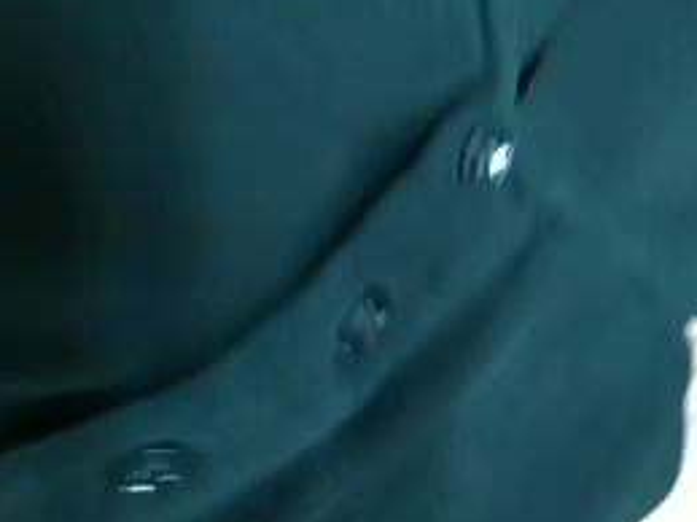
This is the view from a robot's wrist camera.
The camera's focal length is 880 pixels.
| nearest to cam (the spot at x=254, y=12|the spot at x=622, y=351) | spot at x=254, y=12 |
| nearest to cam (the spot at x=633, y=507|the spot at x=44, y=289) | spot at x=44, y=289 |
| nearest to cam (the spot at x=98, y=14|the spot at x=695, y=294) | spot at x=98, y=14 |
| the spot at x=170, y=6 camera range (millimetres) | 159 |
